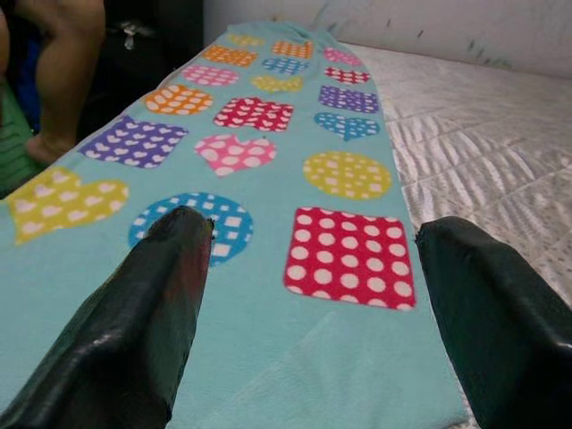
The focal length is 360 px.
<question>Compare the depth of point column 336, row 139 and the cloth at column 340, row 188. Which is farther?
[A] the cloth at column 340, row 188 [B] point column 336, row 139</question>
<answer>[B]</answer>
<question>Give me the depth of point column 481, row 182.
[A] 6 inches [B] 11 inches [C] 23 inches</question>
<answer>[C]</answer>
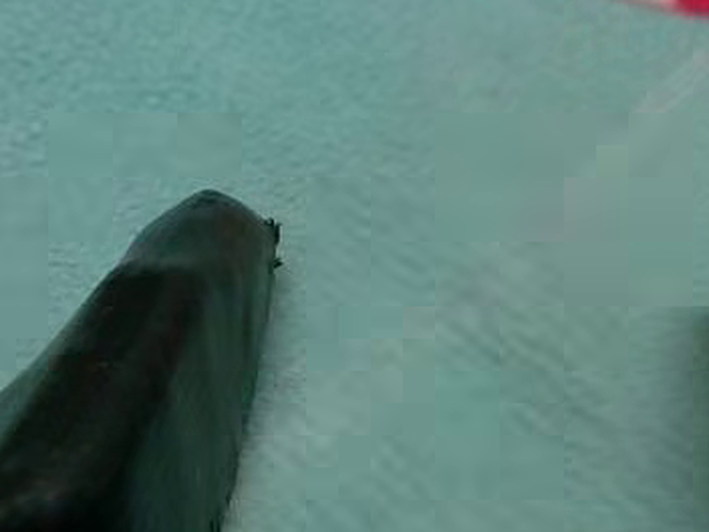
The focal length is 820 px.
<question>Compare the depth of point column 321, row 87 and point column 230, row 309. Which is farther?
[A] point column 230, row 309 [B] point column 321, row 87</question>
<answer>[B]</answer>
<question>Give me the depth of point column 123, row 327.
[A] 4 inches [B] 2 inches [C] 3 inches</question>
<answer>[C]</answer>
